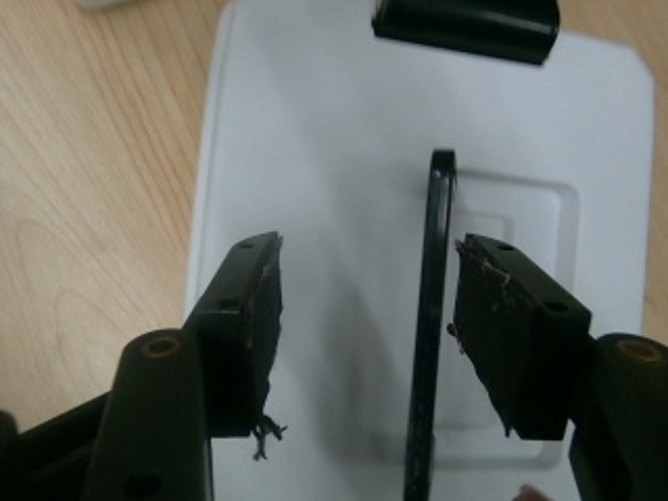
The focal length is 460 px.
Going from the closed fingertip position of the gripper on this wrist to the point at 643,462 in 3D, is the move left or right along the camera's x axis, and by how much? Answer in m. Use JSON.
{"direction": "right", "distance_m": 0.029}

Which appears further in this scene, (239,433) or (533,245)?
(533,245)

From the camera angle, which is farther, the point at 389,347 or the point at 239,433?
the point at 389,347

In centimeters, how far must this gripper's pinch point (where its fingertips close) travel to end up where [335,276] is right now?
5.0

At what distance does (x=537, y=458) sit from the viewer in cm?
17.8

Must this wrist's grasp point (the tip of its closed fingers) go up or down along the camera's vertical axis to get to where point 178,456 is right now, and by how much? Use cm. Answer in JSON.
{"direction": "down", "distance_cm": 1.7}

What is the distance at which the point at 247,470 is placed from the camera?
0.518 ft

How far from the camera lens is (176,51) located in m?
0.178

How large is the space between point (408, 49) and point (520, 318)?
12.3cm

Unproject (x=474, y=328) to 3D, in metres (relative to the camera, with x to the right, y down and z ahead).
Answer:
(0.030, 0.016, 0.096)

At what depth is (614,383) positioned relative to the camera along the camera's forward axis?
6.5cm

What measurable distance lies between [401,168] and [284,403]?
9.4 centimetres

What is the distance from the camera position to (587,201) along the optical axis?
18.3cm

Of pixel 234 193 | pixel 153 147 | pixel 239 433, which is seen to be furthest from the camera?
pixel 153 147

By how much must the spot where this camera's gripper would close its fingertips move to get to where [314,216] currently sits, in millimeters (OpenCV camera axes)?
(-14, -19, 48)

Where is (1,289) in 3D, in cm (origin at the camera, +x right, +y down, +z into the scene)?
(-12.4, 1.4, 16.5)

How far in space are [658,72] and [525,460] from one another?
191mm

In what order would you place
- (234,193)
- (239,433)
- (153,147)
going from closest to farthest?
(239,433), (234,193), (153,147)

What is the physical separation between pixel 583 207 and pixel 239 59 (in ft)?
0.471

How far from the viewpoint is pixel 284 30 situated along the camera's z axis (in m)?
0.158

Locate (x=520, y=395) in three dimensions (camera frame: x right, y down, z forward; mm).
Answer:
(32, 25, 77)

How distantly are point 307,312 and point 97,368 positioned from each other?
0.279 ft

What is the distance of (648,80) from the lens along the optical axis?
187 mm

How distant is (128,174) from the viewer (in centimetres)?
17.4

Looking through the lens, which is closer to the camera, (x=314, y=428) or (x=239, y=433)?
(x=239, y=433)

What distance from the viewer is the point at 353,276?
0.164 m

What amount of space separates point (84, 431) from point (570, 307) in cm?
7.7
